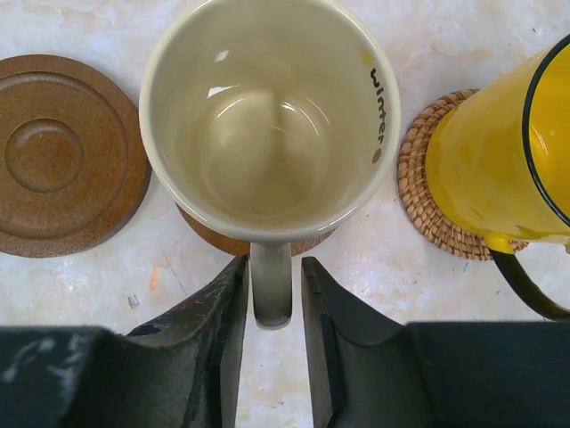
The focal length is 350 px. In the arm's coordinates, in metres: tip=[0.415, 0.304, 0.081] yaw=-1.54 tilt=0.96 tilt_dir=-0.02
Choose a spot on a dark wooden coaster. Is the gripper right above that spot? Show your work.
Dark wooden coaster: at (76, 168)
Where the gripper would land: (276, 264)
Error right in the picture ≈ -0.109 m
Error up in the picture ≈ 0.048 m
Picture right, in the arm's axes = (cos(yaw), sin(yaw)) = (cos(-1.54), sin(-1.54)) = (0.031, -1.000)
Picture up, in the arm's axes = (-sin(yaw), cos(yaw)) = (1.000, 0.031)
Move = error right × picture right + error up × picture up = -0.109 × (0.031, -1.000) + 0.048 × (1.000, 0.031) = (0.045, 0.110) m
New position = tip + move = (0.415, 0.304) + (0.045, 0.110) = (0.460, 0.414) m
Distance to move = √(0.045² + 0.110²) = 0.119 m
Lined up (within 0.02 m)? 0.119 ≥ 0.02, so no
